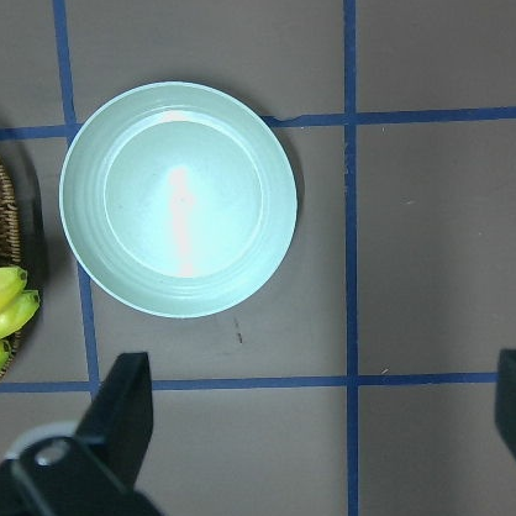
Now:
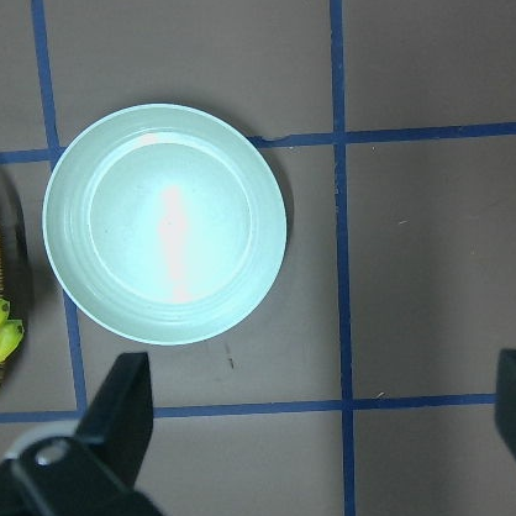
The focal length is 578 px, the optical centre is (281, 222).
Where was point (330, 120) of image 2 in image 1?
[341, 101]
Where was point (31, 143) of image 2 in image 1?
[49, 119]
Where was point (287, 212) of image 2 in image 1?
[297, 191]
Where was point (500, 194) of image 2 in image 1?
[507, 177]
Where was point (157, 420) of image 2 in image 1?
[167, 392]
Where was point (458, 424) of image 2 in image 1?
[460, 402]
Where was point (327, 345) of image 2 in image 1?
[334, 322]
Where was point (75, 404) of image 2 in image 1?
[87, 375]
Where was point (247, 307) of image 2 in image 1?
[257, 283]
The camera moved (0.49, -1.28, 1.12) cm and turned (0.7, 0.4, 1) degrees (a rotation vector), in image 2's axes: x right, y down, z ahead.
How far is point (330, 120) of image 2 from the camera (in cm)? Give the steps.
Same point in image 1: (341, 101)
Lens distortion: small
Corrected for the turn = (341, 101) rotated by (-0.7, -0.4, -1) degrees = (335, 107)
Parallax in y = 107 - 120 = -13 px
Pixels from centre = 107 - 222 = -115 px
Depth = (focal length · move down - pixels from centre · move ahead) / parallax = (578 · (-1.28) - (-115) · 1.12) / (-13) = (-739.84 - (-128.8)) / (-13) = -611.04 / (-13) = 47.0 cm
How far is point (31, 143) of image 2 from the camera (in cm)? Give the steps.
Same point in image 1: (49, 119)
Lens distortion: small
Corrected for the turn = (49, 119) rotated by (-0.7, -0.4, -1) degrees = (43, 130)
Parallax in y = 130 - 143 = -13 px
Pixels from centre = 130 - 222 = -92 px
Depth = (focal length · move down - pixels from centre · move ahead) / parallax = (578 · (-1.28) - (-92) · 1.12) / (-13) = (-739.84 - (-103.04)) / (-13) = -636.8 / (-13) = 49.0 cm
